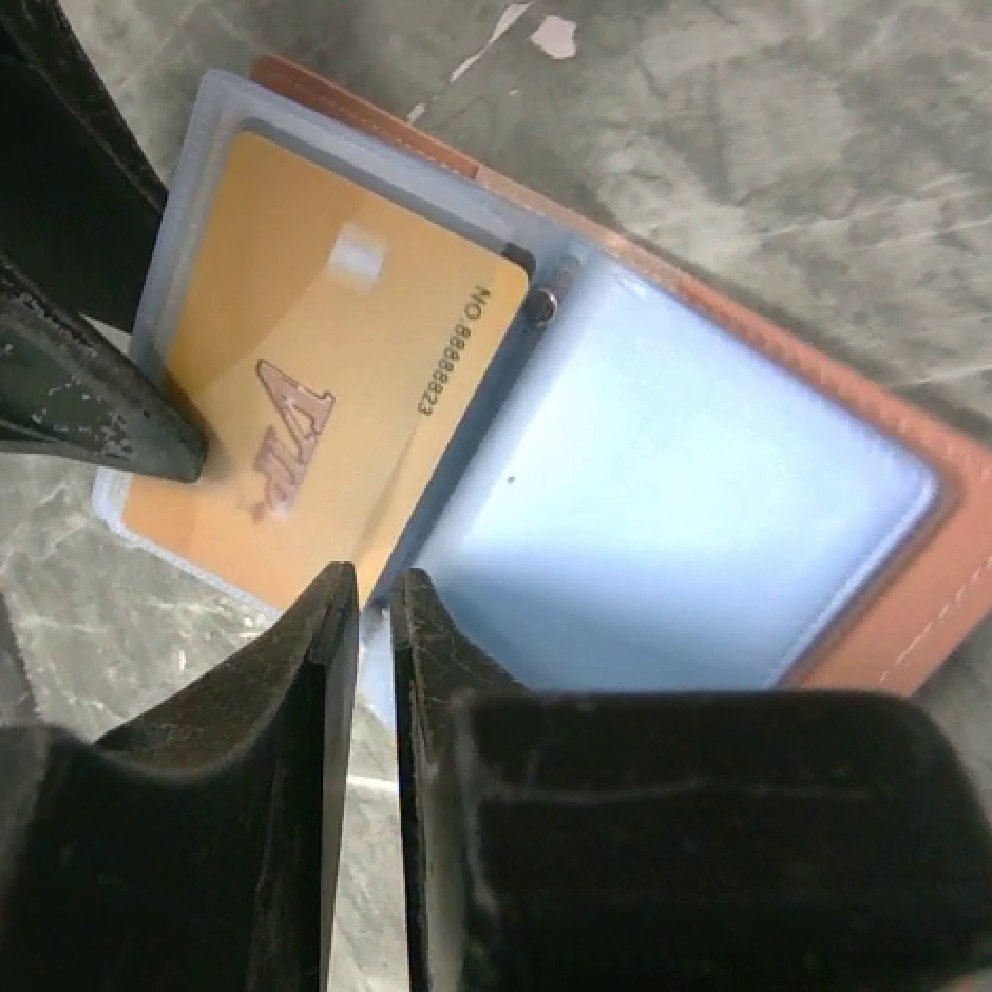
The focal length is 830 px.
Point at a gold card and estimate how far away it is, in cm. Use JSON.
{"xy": [340, 328], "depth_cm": 14.3}
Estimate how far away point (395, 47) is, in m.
0.162
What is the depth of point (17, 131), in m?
0.144
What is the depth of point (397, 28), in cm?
16.1
